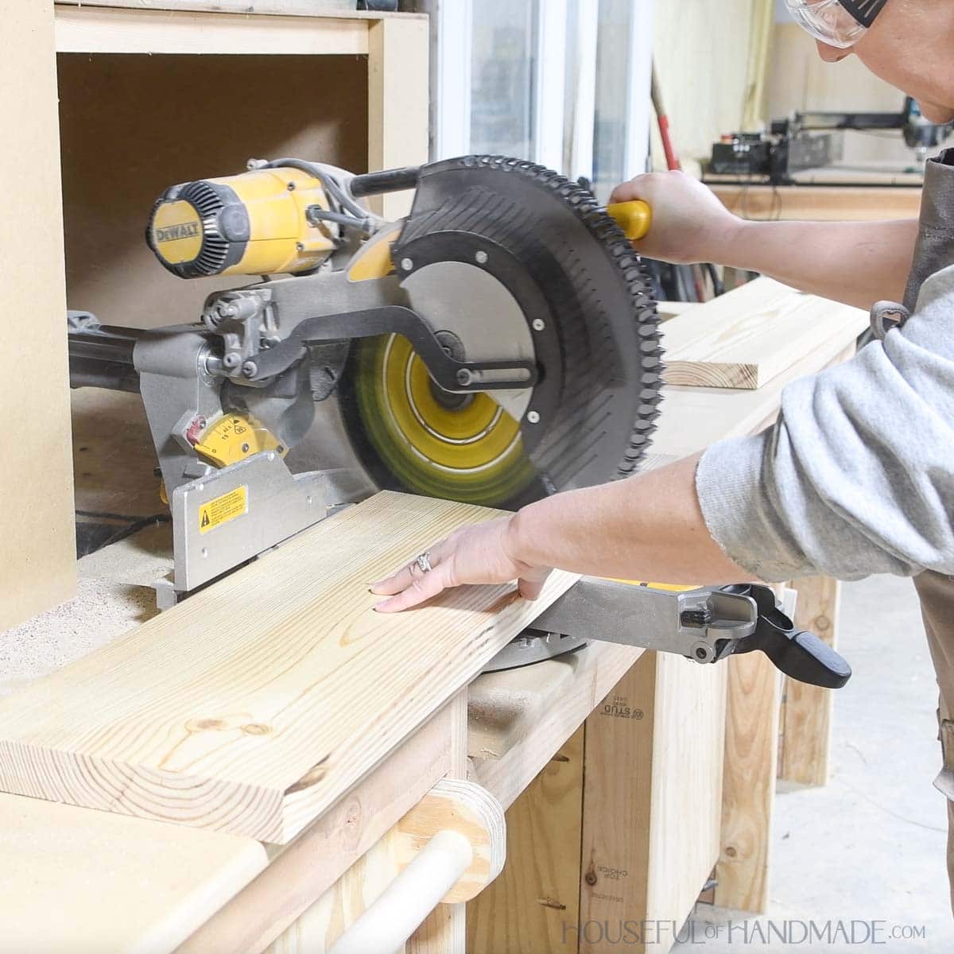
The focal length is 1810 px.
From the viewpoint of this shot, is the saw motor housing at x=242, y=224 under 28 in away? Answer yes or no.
No
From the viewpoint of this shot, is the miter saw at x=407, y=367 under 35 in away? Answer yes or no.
No
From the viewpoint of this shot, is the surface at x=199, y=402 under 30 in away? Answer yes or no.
No
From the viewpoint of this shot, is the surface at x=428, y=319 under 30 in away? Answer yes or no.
No
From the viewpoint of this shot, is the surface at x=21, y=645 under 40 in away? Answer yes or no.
No
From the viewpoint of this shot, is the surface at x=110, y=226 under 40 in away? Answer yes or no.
No
